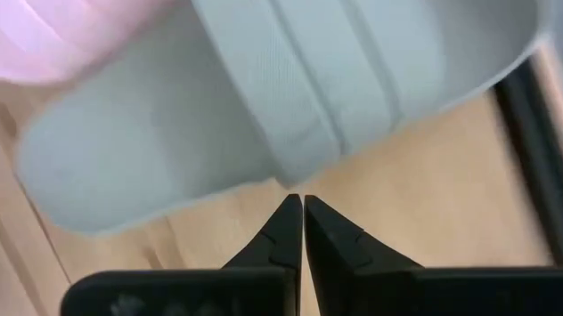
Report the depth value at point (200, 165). That's 6.9 inches.
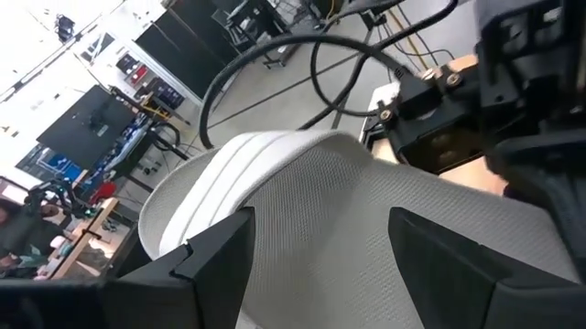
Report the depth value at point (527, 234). That's 5.0 inches.
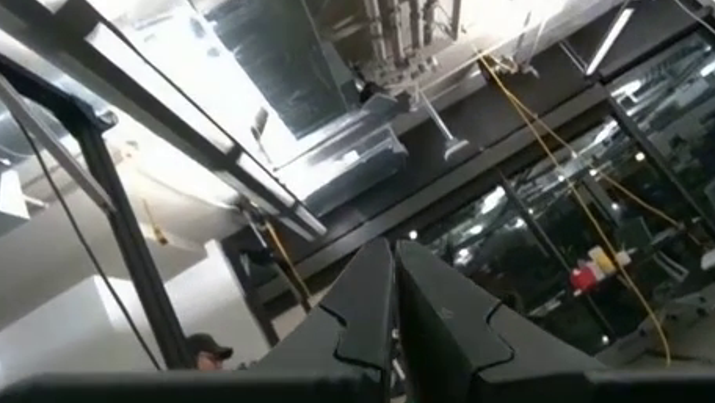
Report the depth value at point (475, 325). That's 2.7 inches.
